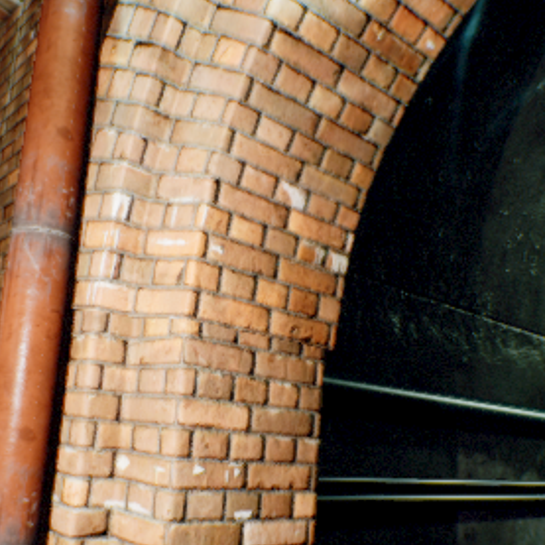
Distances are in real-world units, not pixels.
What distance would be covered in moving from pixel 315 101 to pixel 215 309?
0.76 metres

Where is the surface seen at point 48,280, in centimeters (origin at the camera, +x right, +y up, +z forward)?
(-74, -3, 197)

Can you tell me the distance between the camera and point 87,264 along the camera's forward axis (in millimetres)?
2100

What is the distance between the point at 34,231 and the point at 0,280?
1.19m

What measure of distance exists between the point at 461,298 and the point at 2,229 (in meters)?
2.83

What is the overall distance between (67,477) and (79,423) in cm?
18

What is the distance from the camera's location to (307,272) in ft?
7.47

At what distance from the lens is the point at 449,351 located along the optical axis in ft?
13.7

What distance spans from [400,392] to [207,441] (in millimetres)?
1857

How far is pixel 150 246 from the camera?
6.83 feet

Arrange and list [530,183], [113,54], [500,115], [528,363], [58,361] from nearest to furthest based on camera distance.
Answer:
[58,361]
[113,54]
[500,115]
[530,183]
[528,363]

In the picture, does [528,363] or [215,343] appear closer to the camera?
[215,343]

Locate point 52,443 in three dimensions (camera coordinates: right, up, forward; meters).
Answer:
(-0.77, -0.60, 2.06)

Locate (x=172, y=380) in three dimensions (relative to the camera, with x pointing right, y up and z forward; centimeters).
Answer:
(-32, -34, 191)

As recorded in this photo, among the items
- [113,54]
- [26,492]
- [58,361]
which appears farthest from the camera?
[113,54]

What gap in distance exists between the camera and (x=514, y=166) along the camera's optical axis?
405 centimetres

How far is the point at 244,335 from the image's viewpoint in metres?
2.10

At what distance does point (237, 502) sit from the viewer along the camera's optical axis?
198 centimetres

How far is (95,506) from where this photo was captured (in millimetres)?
1922

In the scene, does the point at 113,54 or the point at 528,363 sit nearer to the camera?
the point at 113,54

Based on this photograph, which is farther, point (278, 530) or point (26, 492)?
point (278, 530)

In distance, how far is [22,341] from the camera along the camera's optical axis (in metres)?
1.90

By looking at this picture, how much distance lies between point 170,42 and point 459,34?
1731 mm
